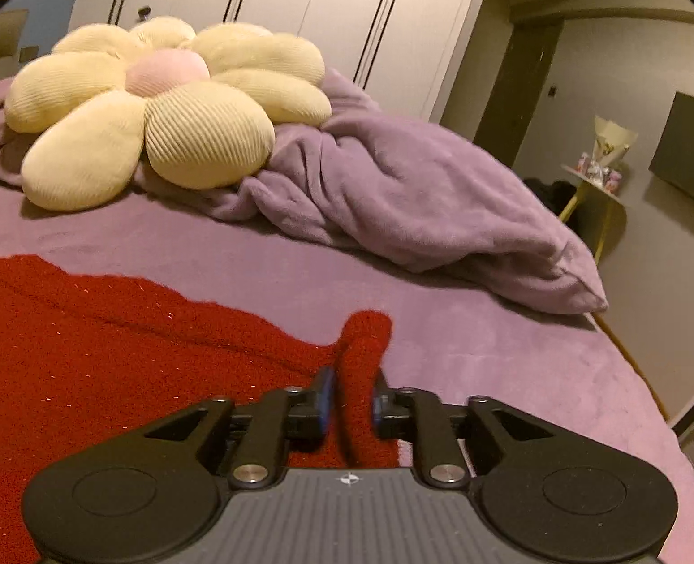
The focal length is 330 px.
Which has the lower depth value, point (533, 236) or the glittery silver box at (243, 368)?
glittery silver box not visible
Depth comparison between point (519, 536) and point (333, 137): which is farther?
point (333, 137)
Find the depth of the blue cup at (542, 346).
blue cup not visible
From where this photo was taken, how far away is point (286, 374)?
16.0 cm
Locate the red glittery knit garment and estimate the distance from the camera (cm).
(121, 352), 13.9 cm
